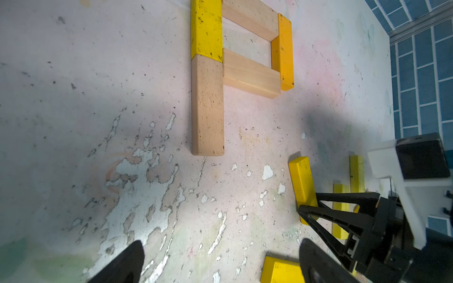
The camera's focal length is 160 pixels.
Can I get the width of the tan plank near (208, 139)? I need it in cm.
It's about 3.1 centimetres across.

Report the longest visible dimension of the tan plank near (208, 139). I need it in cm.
Best guess, 8.9 centimetres.

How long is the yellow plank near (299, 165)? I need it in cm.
close to 6.4 centimetres

